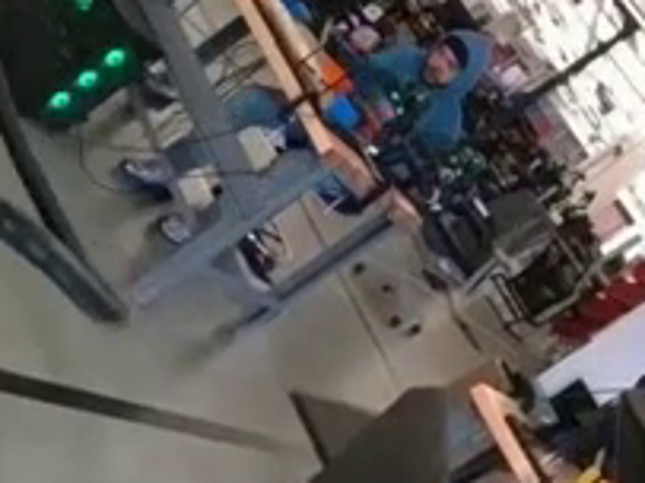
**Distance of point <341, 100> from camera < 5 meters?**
yes

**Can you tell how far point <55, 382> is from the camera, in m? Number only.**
2.64

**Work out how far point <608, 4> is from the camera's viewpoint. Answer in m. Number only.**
4.61

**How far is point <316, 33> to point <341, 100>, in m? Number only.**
0.37

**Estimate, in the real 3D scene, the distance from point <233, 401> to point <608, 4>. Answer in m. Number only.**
2.55

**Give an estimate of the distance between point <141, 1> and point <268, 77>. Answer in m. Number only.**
0.50

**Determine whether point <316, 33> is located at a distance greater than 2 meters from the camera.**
yes

